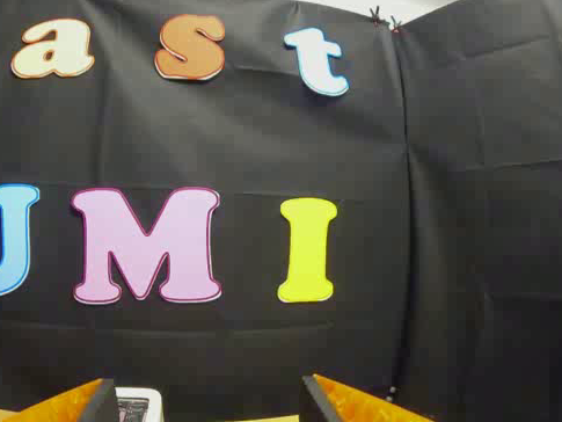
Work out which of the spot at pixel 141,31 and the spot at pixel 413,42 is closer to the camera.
the spot at pixel 141,31
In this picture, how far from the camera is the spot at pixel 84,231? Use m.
about 0.837m
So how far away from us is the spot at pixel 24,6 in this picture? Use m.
about 0.811m
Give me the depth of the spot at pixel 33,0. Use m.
about 0.826m
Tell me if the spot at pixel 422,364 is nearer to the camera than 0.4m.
no
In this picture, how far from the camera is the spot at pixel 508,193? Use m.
about 0.904m
